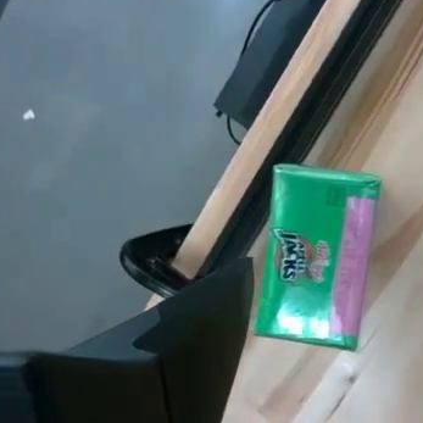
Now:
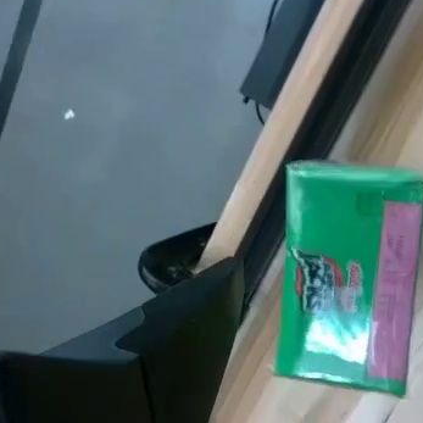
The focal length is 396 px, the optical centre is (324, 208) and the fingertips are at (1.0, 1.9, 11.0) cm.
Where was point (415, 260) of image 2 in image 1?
[368, 242]
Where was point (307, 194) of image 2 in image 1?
[289, 187]
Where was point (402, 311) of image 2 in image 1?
[358, 280]
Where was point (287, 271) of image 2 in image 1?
[269, 246]
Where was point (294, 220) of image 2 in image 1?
[277, 206]
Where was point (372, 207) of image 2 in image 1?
[338, 200]
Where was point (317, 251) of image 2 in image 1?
[294, 232]
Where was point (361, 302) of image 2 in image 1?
[327, 273]
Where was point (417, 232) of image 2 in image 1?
[371, 220]
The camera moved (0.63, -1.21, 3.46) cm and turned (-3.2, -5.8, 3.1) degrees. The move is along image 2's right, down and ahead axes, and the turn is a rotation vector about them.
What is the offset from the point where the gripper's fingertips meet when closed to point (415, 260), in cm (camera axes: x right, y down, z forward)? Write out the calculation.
In image 1: (368, 242)
Lens distortion: small
Corrected for the turn = (368, 242) rotated by (3.2, 5.8, -3.1) degrees = (410, 217)
Disparity in y = 217 − 260 = -43 px
Pixels from centre = 217 − 208 = 9 px
Depth = (focal length × move down − pixels from centre × move ahead) ÷ disparity = (396 × (-1.21) − 9 × 3.46) ÷ (-43) = (-479.16 − 31.14) ÷ (-43) = -510.3 ÷ (-43) = 11.9 cm
Right of the camera = (x − centre x) × depth ÷ focal length = (415 − 324) × 11.9 ÷ 396 = 2.7 cm
Down from the camera = (y − centre y) × depth ÷ focal length = (260 − 208) × 11.9 ÷ 396 = 1.6 cm
From the fingertips = (right, down, depth) − fingertips = (2.7, 1.6, 11.9) − (1.0, 1.9, 11.0) = (1.7, -0.3, 0.9) cm
Would closing now pinch that exact spot? maybe
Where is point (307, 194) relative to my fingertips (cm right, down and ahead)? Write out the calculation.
In image 1: (289, 187)
Lens distortion: small
Corrected for the turn = (289, 187) rotated by (3.2, 5.8, -3.1) degrees = (327, 166)
Disparity in y = 166 − 194 = -28 px
Pixels from centre = 166 − 208 = -42 px
Depth = (focal length × move down − pixels from centre × move ahead) ÷ disparity = (396 × (-1.21) − (-42) × 3.46) ÷ (-28) = (-479.16 − (-145.32)) ÷ (-28) = -333.84 ÷ (-28) = 11.9 cm
Right of the camera = (x − centre x) × depth ÷ focal length = (307 − 324) × 11.9 ÷ 396 = -0.5 cm
Down from the camera = (y − centre y) × depth ÷ focal length = (194 − 208) × 11.9 ÷ 396 = -0.4 cm
From the fingertips = (right, down, depth) − fingertips = (-0.5, -0.4, 11.9) − (1.0, 1.9, 11.0) = (-1.5, -2.3, 0.9) cm
Would closing now pinch that exact spot? no
